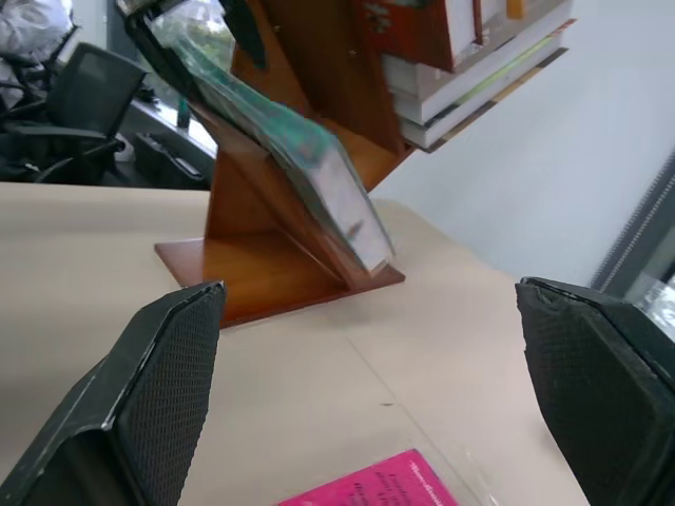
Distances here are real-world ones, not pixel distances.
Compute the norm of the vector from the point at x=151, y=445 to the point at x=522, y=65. around 46.5 cm
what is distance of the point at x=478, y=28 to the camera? around 32.4 cm
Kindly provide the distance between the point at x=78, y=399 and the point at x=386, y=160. around 42.6 cm
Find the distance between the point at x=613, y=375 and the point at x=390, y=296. around 44.2 cm
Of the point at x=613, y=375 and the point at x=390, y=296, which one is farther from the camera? the point at x=390, y=296
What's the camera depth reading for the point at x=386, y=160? around 45.7 cm
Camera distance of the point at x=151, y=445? around 6.3 cm
